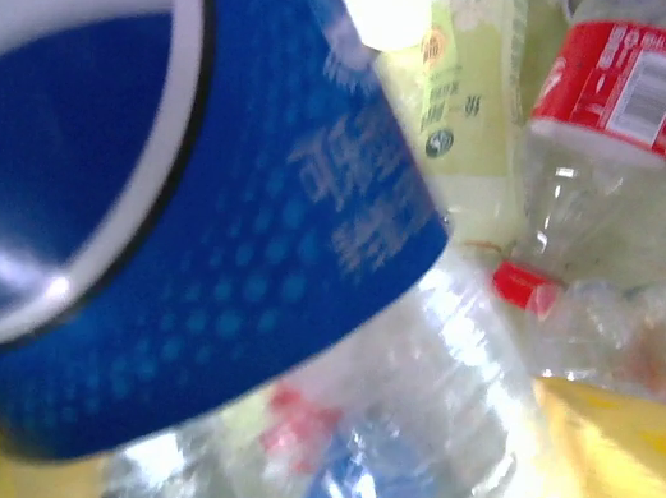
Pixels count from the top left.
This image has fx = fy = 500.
In the wrist cam, what up/down offset separates the end effector's pointing axis from the bottle located at 625,86, in mm? Number only. Positive means down.
Answer:
-35
Side offset from my fingertips to the bottle located at 625,86, in mm? Number only. Positive means left.
Answer:
-128
How far ahead of the fingertips is the bottle located at 625,86, measured along the gripper's pointing direction, in mm? Number only.
Answer:
134
